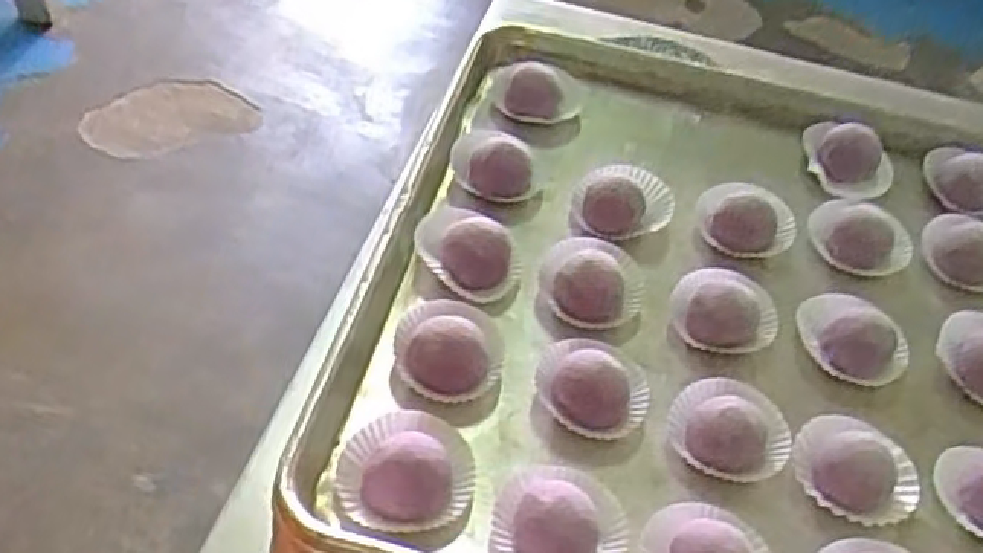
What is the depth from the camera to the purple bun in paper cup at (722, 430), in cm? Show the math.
Edges: (667, 433), (791, 433)
Real size across the view ≈ 6.0 cm
Size in pixels = 791 − 667 = 124 px
Focal length ≈ 930 px
Depth = focal length × real size ÷ size in pixels = 930 × 6.0 ÷ 124 = 45.0 cm
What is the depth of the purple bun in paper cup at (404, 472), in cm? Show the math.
Edges: (335, 471), (475, 471)
Real size across the view ≈ 6.2 cm
Size in pixels = 475 − 335 = 140 px
Depth = focal length × real size ÷ size in pixels = 930 × 6.2 ÷ 140 = 41.2 cm
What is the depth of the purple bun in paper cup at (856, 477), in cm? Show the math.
Edges: (794, 470), (917, 470)
Real size across the view ≈ 5.9 cm
Size in pixels = 917 − 794 = 123 px
Depth = focal length × real size ÷ size in pixels = 930 × 5.9 ÷ 123 = 44.6 cm
